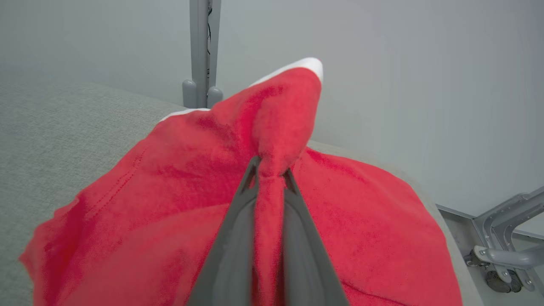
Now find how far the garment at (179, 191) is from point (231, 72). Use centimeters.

roughly 41.0 centimetres

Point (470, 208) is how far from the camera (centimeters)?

roughly 72.7 centimetres

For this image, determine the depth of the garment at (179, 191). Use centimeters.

roughly 16.1 centimetres

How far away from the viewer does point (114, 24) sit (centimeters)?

roughly 45.5 centimetres

